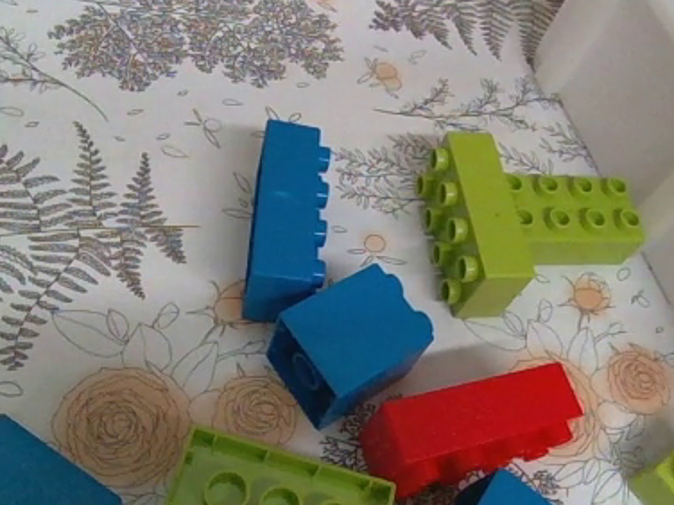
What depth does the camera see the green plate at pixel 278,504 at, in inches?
7.9 in
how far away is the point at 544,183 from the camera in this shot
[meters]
0.278 m
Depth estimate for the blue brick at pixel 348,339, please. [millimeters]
210 mm
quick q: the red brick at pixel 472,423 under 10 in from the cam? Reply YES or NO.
YES
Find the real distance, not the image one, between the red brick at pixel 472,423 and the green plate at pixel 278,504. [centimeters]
6.2 cm
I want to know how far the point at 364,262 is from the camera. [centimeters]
26.4 cm
